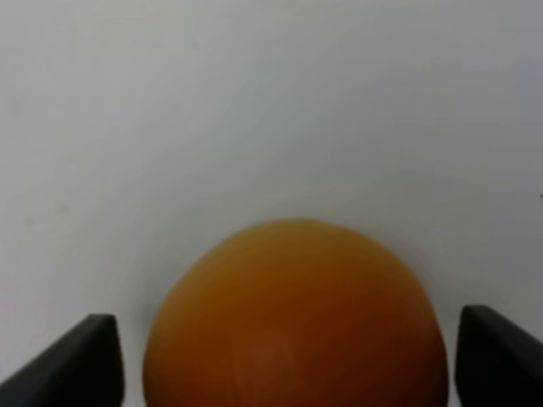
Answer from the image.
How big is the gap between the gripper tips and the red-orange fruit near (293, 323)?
Roughly 32mm.
